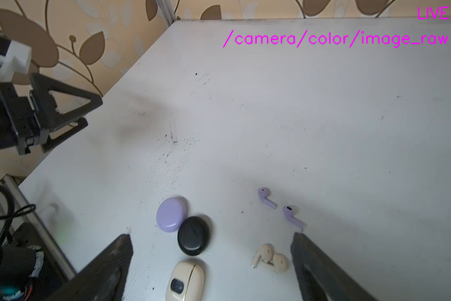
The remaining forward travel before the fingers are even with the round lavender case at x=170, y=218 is 0.139 meters.
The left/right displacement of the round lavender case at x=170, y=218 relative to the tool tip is 0.061 meters to the left.
